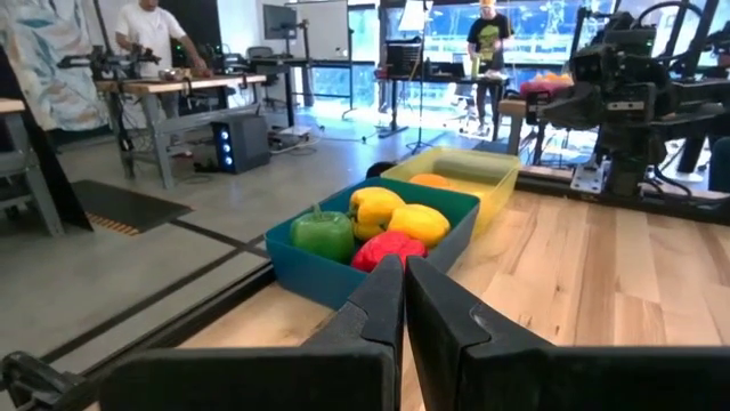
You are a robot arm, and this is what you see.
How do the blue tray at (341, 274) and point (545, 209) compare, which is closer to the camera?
blue tray at (341, 274)
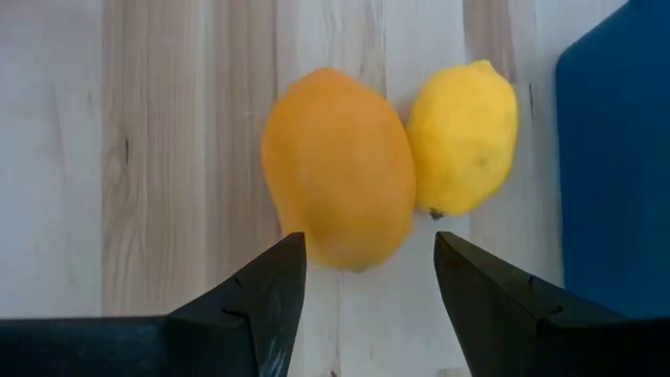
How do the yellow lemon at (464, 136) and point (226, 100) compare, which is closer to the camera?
yellow lemon at (464, 136)
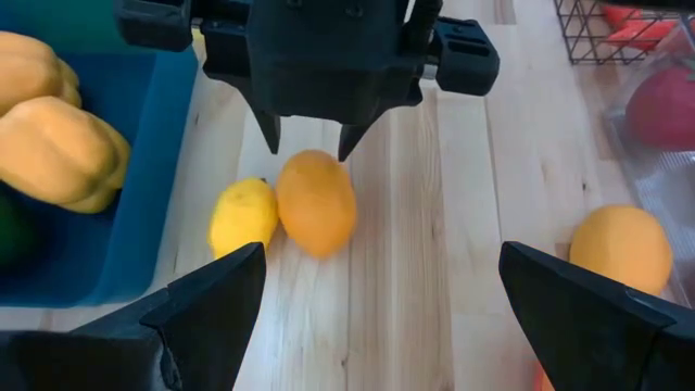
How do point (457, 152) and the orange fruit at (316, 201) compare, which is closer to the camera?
orange fruit at (316, 201)
